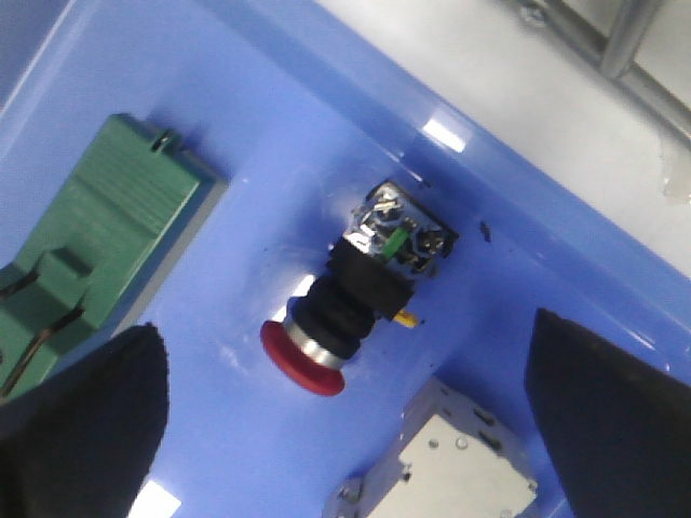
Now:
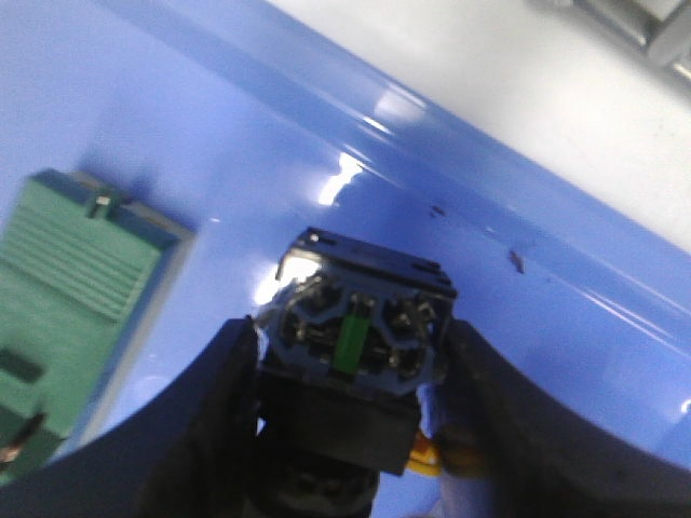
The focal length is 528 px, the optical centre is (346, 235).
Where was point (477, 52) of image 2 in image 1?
[472, 62]
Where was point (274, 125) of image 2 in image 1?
[303, 103]
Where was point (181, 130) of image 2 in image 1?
[230, 99]
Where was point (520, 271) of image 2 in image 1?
[488, 240]
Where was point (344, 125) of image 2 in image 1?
[358, 104]
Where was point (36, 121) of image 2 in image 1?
[118, 81]
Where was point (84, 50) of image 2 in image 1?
[165, 30]
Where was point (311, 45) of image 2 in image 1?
[338, 34]
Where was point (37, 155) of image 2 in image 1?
[114, 108]
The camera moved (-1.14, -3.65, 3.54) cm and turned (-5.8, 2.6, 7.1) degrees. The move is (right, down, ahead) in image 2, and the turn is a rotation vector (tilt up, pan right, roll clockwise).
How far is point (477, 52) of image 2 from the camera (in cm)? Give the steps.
Same point in image 1: (472, 62)
Lens distortion: small
Without the rotation = (472, 62) rotated by (5.8, -2.6, -7.1) degrees = (425, -11)
Shift in y = -11 − 52 = -63 px
Pixels from centre = -11 − 235 = -246 px
Depth = (focal length × move down − pixels from centre × move ahead) ÷ shift = (528 × (-3.65) − (-246) × 3.54) ÷ (-63) = (-1927.2 − (-870.84)) ÷ (-63) = -1056.36 ÷ (-63) = 16.8 cm
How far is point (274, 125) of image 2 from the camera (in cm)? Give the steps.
Same point in image 1: (303, 103)
Lens distortion: small
Without the rotation = (303, 103) rotated by (5.8, -2.6, -7.1) degrees = (257, 52)
Shift in y = 52 − 125 = -73 px
Pixels from centre = 52 − 235 = -183 px
Depth = (focal length × move down − pixels from centre × move ahead) ÷ shift = (528 × (-3.65) − (-183) × 3.54) ÷ (-73) = (-1927.2 − (-647.82)) ÷ (-73) = -1279.38 ÷ (-73) = 17.5 cm
